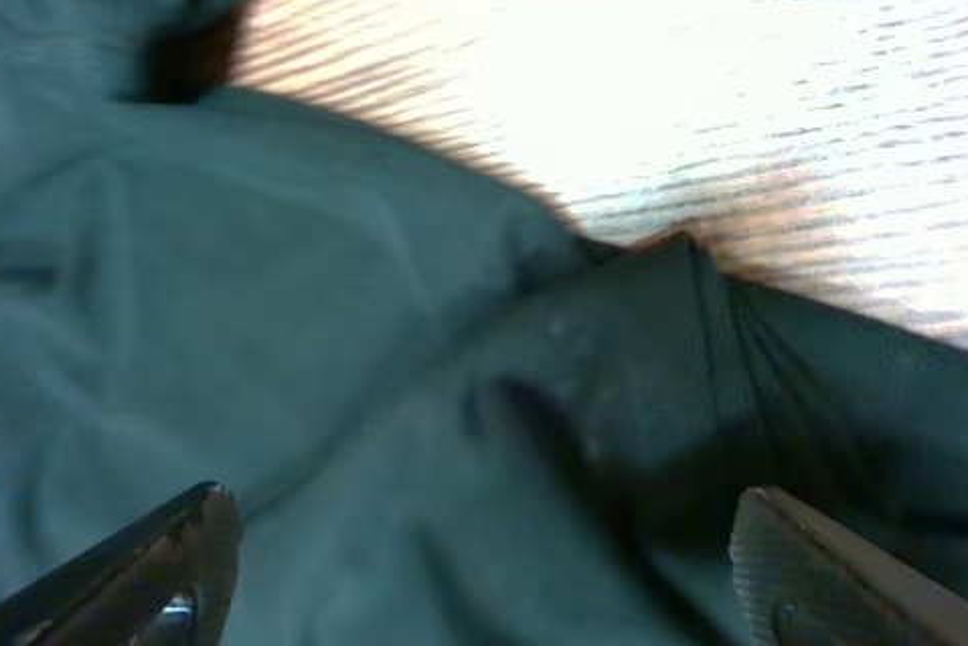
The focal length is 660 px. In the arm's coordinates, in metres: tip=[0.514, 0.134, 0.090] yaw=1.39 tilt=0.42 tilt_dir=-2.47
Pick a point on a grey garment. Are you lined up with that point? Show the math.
Grey garment: pixel (199, 290)
Spot straight below the gripper: (578, 375)
Error right in the image ≈ -0.138 m
Error up in the image ≈ 0.008 m
Image right, in the arm's axes = (cos(yaw), sin(yaw)) = (cos(1.39), sin(1.39)) = (0.180, 0.984)
Image up, in the arm's axes = (-sin(yaw), cos(yaw)) = (-0.984, 0.180)
Move = error right × image right + error up × image up = -0.138 × (0.180, 0.984) + 0.008 × (-0.984, 0.180) = (-0.033, -0.134) m
Goal = tip + move = (0.514, 0.134) + (-0.033, -0.134) = (0.481, 0.000) m
Length of the move = √((-0.033)² + (-0.134)²) = 0.138 m
Lined up (within 0.02 m)? 0.138 ≥ 0.02, so no
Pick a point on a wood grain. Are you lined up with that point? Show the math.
Wood grain: pixel (821, 88)
Spot straight below the gripper: (578, 375)
Error right in the image ≈ 0.052 m
Error up in the image ≈ 0.071 m
Image right, in the arm's axes = (cos(yaw), sin(yaw)) = (cos(1.39), sin(1.39)) = (0.180, 0.984)
Image up, in the arm's axes = (-sin(yaw), cos(yaw)) = (-0.984, 0.180)
Move = error right × image right + error up × image up = 0.052 × (0.180, 0.984) + 0.071 × (-0.984, 0.180) = (-0.061, 0.064) m
Goal = tip + move = (0.514, 0.134) + (-0.061, 0.064) = (0.453, 0.198) m
Length of the move = √((-0.061)² + 0.064²) = 0.088 m
Lined up (within 0.02 m)? 0.088 ≥ 0.02, so no
